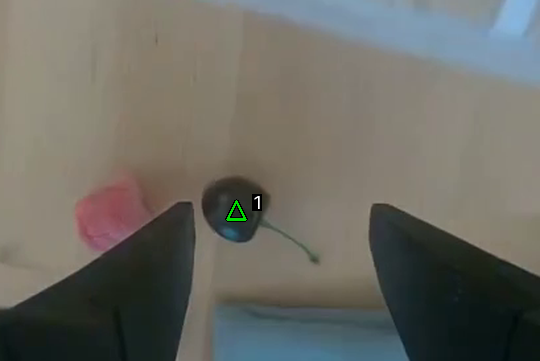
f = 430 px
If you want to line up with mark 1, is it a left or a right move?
Left
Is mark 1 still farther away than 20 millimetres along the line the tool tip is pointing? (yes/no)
Yes
